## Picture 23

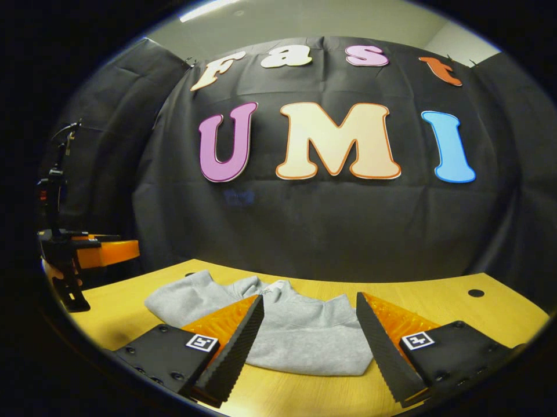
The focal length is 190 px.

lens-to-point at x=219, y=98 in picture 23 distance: 66 cm
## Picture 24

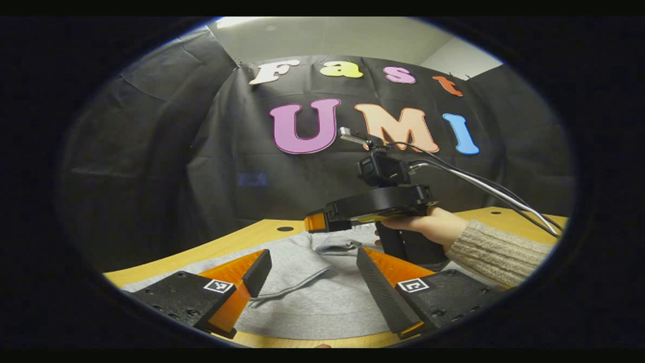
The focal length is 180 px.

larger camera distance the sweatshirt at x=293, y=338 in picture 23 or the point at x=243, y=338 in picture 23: The sweatshirt at x=293, y=338 in picture 23
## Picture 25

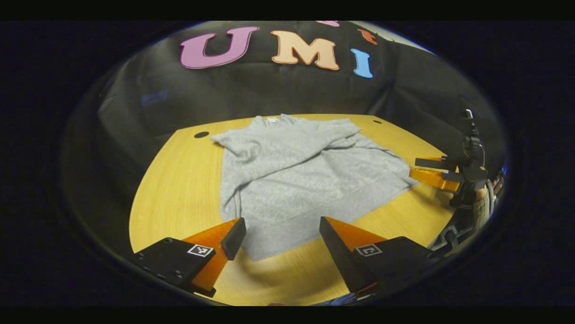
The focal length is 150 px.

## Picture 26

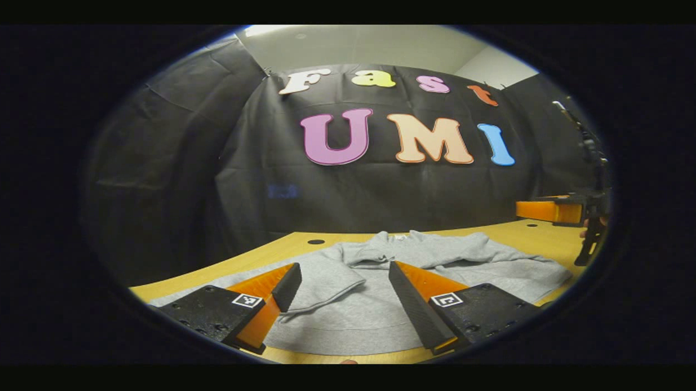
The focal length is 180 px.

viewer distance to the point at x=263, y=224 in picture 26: 64 cm
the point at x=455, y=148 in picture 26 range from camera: 61 cm
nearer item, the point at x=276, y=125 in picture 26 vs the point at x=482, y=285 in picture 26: The point at x=482, y=285 in picture 26
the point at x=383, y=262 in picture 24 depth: 11 cm
